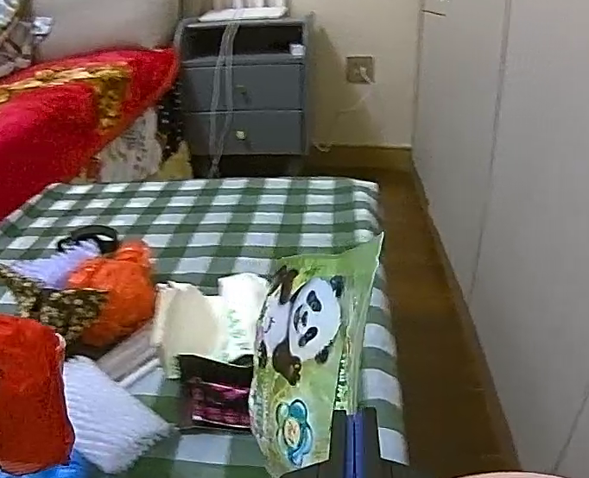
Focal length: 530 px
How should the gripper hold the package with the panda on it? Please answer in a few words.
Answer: Gently, without crushing or tearing it
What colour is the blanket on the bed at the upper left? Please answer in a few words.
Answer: Mostly red, with gold patterning
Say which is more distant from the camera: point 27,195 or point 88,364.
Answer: point 27,195
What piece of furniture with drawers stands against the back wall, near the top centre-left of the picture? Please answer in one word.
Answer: Nightstand
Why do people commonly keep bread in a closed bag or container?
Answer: It helps to prevent the bread from drying out and becoming stale.
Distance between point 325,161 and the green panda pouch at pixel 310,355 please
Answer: 155.4 cm
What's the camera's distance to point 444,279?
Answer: 110.0 cm
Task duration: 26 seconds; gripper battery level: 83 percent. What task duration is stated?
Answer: 26 seconds
